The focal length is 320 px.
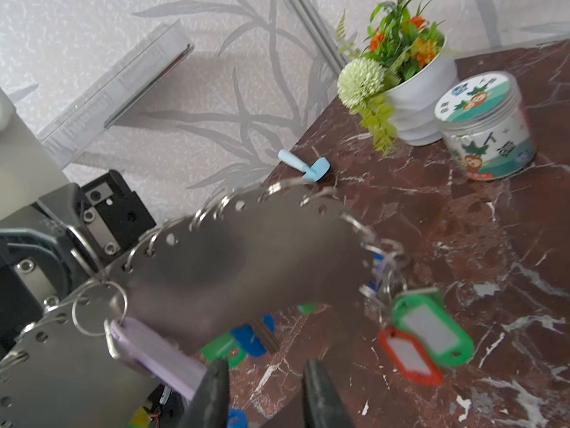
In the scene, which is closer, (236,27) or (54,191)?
(54,191)

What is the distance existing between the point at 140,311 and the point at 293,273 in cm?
5.9

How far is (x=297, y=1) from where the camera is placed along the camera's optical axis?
0.788 m

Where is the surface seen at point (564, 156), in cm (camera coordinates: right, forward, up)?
(29.7, 36.6, 6.0)

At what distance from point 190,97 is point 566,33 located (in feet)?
2.270

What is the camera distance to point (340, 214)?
0.134m

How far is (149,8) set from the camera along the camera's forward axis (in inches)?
25.94

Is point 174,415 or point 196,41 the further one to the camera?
point 196,41

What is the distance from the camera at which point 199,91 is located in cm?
75.0

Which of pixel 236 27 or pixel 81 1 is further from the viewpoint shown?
pixel 236 27

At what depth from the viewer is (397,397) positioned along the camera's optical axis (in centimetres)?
32.4

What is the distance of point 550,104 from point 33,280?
1.789 feet

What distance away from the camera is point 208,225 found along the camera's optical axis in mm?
120

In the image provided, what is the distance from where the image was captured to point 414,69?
1.422 feet

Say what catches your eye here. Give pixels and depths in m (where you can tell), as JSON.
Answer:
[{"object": "green tag", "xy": [430, 328]}, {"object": "red tag", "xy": [410, 356]}, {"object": "keyring", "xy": [241, 256]}, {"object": "keys", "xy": [156, 349], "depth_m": 0.112}, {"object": "small split ring", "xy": [100, 307]}]

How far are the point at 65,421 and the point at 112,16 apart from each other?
748 millimetres

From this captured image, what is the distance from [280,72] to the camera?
836 mm

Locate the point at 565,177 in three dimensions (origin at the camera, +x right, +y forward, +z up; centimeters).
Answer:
(28.5, 35.2, 3.7)
